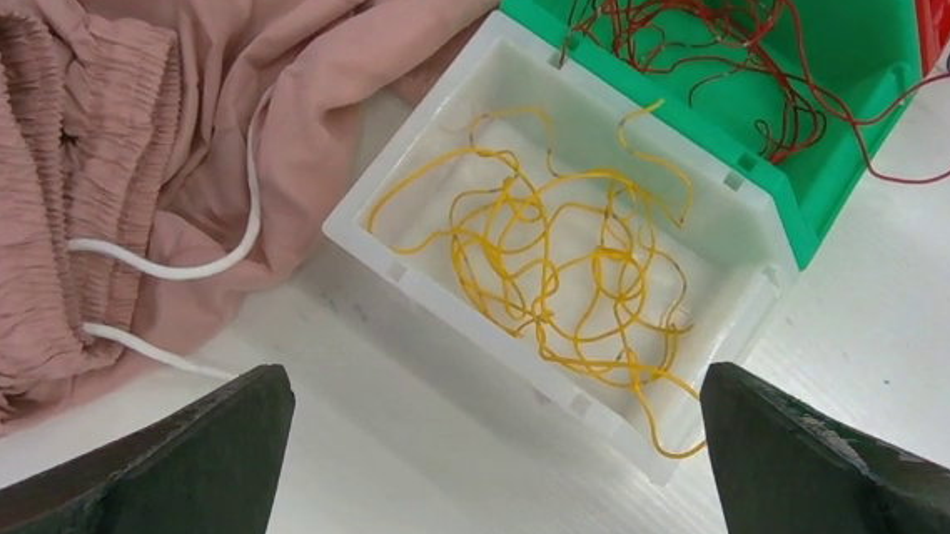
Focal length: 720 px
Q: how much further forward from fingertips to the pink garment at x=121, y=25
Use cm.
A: 21 cm in the pointing direction.
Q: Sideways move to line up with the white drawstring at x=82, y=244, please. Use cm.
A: It's 17 cm left.
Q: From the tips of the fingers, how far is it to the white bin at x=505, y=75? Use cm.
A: roughly 21 cm
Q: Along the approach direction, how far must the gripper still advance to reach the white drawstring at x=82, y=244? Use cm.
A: Roughly 13 cm ahead of the tips.
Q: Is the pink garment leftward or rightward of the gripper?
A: Left, judging by the image.
